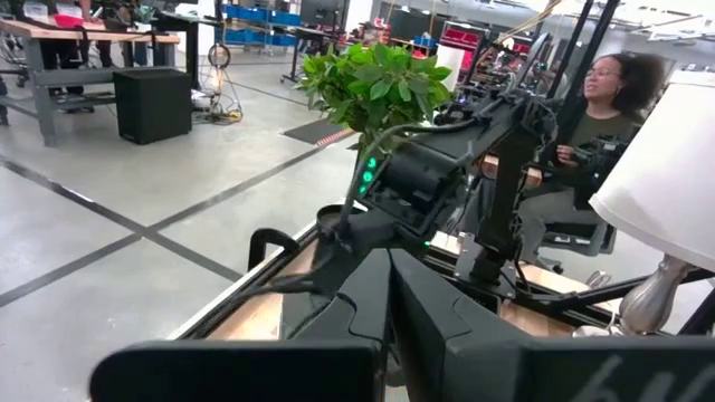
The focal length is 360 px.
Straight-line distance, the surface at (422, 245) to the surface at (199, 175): 2.99 m.
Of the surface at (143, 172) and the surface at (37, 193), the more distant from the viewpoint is the surface at (143, 172).
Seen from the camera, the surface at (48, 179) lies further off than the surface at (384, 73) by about 1.98 m.
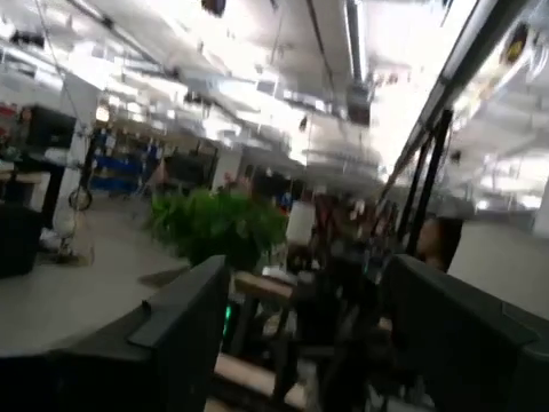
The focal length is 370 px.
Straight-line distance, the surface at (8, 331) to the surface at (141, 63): 4.03 m.
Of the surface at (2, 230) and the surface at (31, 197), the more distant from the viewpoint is the surface at (31, 197).
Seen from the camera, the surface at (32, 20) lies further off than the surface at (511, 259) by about 4.10 m.
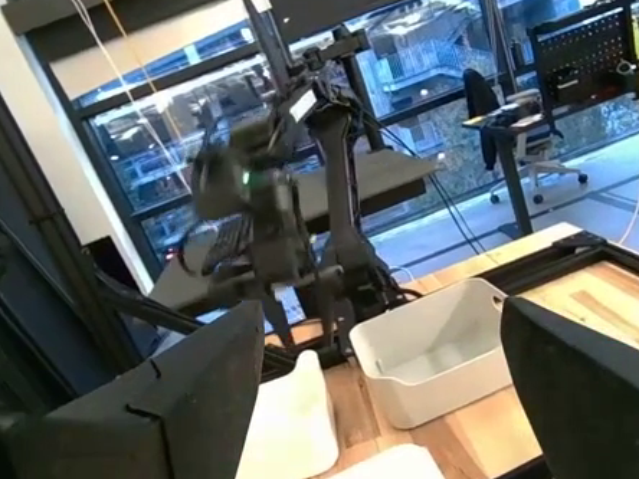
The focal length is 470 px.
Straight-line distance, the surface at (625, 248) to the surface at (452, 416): 0.41 m.
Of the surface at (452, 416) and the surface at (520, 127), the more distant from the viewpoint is the surface at (520, 127).
